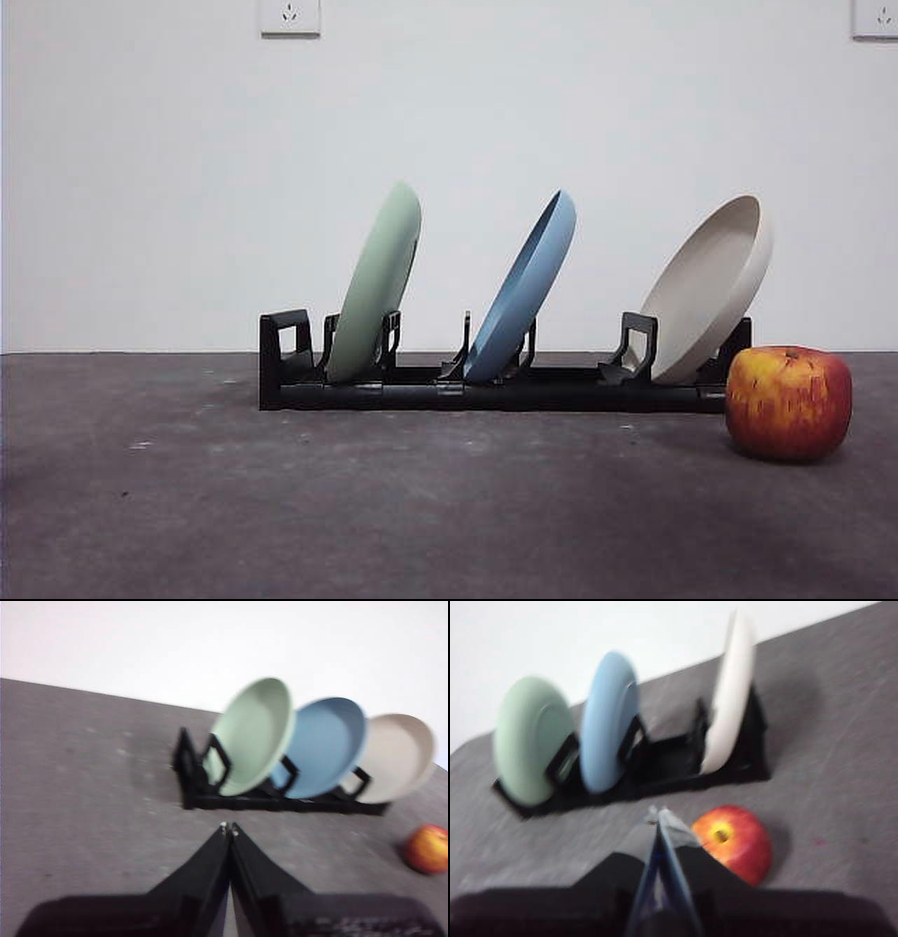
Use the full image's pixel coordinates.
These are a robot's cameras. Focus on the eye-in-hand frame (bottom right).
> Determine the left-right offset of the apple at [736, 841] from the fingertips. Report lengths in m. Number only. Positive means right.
+0.064
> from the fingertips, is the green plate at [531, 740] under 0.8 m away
yes
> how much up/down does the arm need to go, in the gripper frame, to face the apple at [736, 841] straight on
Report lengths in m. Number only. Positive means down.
+0.105
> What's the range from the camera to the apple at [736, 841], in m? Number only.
0.297
